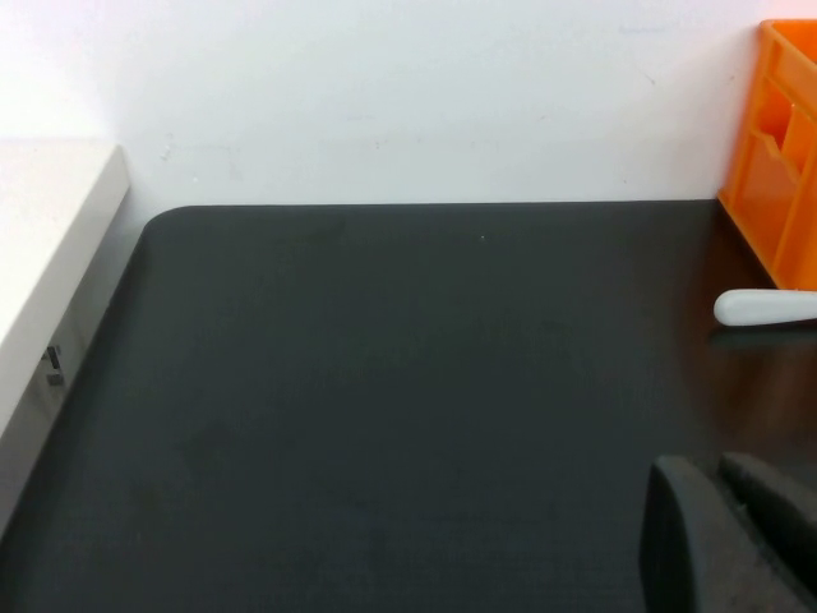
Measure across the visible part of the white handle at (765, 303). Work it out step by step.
Real span ~ 1.9 cm
Endpoints: (765, 290), (765, 323)
Apparent span = 323 - 290 = 33 px
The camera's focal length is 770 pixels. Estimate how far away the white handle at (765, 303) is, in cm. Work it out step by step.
Depth = focal length * real span / apparent span = 770 * 1.9 / 33 = 44.3 cm
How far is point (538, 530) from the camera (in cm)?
34.3
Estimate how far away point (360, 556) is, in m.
0.333
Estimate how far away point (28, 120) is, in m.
0.540
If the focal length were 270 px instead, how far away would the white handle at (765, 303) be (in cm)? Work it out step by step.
Depth = focal length * real span / apparent span = 270 * 1.9 / 33 = 15.5 cm
